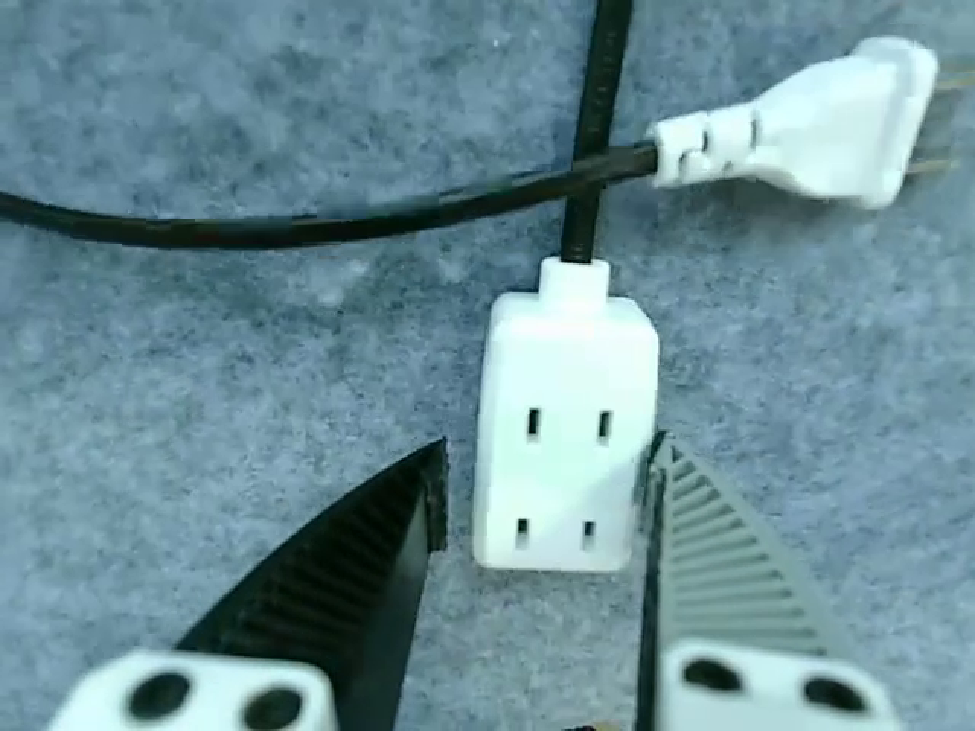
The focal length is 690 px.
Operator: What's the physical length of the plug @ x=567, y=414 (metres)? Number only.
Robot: 0.06
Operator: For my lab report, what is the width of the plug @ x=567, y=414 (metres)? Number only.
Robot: 0.03
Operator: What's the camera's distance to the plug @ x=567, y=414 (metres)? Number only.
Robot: 0.12
